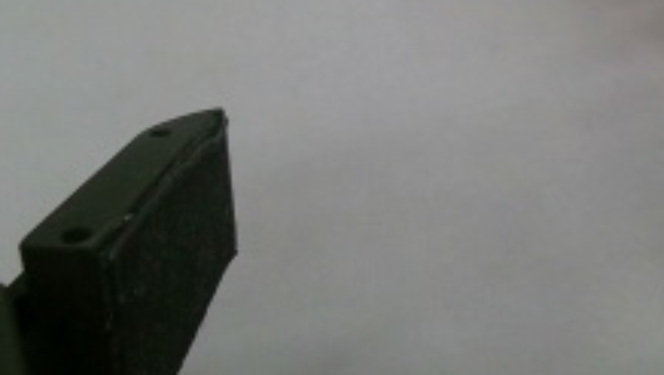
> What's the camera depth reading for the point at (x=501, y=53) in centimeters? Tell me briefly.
From the viewpoint of this photo, the point at (x=501, y=53) is 16.6 centimetres away.
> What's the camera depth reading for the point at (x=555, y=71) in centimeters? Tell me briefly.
From the viewpoint of this photo, the point at (x=555, y=71) is 15.9 centimetres away.
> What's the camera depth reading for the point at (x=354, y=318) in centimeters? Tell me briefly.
From the viewpoint of this photo, the point at (x=354, y=318) is 12.8 centimetres away.
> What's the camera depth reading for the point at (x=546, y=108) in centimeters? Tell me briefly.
From the viewpoint of this photo, the point at (x=546, y=108) is 15.2 centimetres away.
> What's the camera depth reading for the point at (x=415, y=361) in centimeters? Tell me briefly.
From the viewpoint of this photo, the point at (x=415, y=361) is 12.1 centimetres away.
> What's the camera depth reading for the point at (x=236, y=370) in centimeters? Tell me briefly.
From the viewpoint of this photo, the point at (x=236, y=370) is 12.5 centimetres away.
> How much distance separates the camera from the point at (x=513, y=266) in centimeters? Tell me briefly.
Seen from the camera, the point at (x=513, y=266) lies at a depth of 12.9 centimetres.
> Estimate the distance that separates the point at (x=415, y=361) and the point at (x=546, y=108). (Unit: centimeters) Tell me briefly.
Between the point at (x=415, y=361) and the point at (x=546, y=108), the distance is 6.9 centimetres.
